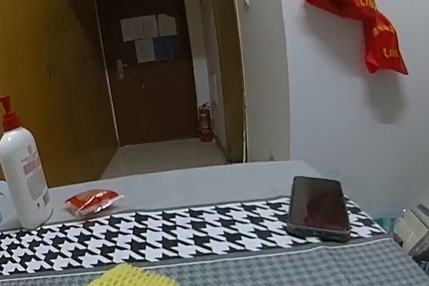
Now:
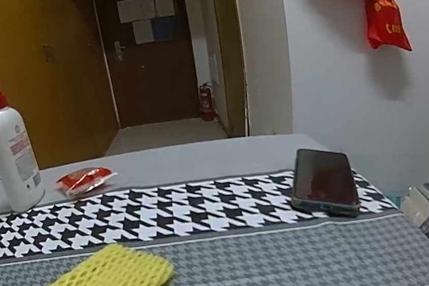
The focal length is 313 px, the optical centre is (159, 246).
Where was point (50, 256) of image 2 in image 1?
[61, 273]
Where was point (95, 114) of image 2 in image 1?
[95, 132]
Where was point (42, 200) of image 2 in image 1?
[51, 218]
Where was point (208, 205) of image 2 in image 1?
[210, 229]
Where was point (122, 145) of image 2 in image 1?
[121, 163]
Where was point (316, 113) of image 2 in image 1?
[313, 137]
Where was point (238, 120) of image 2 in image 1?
[236, 141]
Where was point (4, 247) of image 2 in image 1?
[15, 262]
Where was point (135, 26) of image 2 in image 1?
[137, 44]
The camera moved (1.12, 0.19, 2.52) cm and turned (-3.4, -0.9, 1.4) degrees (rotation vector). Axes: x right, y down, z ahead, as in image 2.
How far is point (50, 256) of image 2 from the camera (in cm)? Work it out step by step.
Same point in image 1: (61, 273)
Lens distortion: too large to triangulate
Depth by eye ~ 31.0 cm
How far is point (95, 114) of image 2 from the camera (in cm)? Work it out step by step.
Same point in image 1: (95, 132)
Lens distortion: too large to triangulate
Depth by eye ~ 274.5 cm
